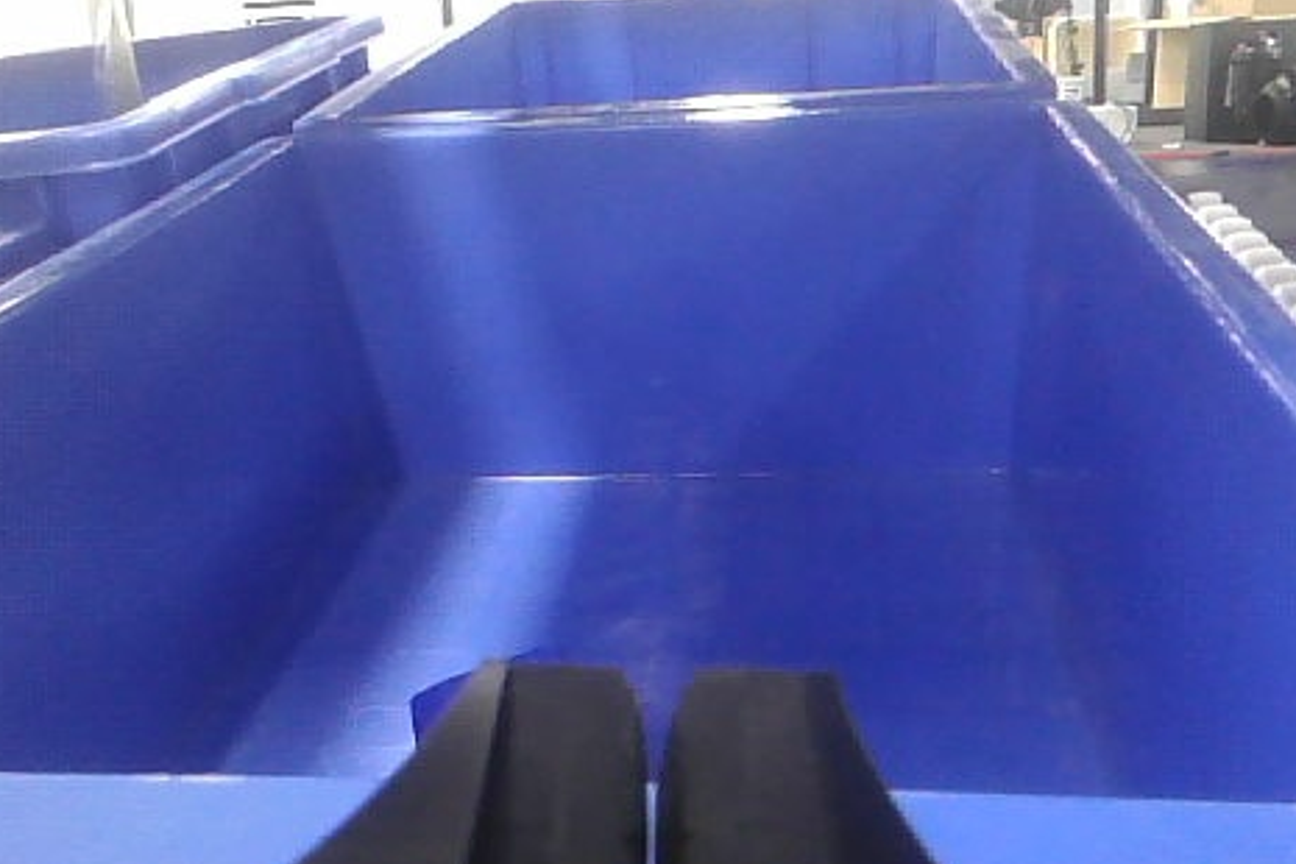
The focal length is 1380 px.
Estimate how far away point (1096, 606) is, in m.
0.462
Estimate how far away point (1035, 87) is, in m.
0.553
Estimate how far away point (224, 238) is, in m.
0.531
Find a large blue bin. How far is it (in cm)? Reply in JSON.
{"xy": [795, 43], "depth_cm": 93.4}
